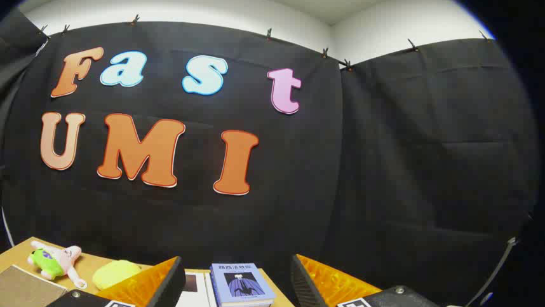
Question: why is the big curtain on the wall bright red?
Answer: it's not red, it's black

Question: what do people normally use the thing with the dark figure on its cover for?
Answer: reading

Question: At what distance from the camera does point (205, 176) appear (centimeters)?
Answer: 80.9 cm

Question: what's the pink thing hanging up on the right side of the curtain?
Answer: it's a cutout of the letter t.

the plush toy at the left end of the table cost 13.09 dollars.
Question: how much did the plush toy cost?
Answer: 13.09 dollars

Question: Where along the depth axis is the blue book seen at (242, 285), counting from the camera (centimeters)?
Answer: 47.3 cm

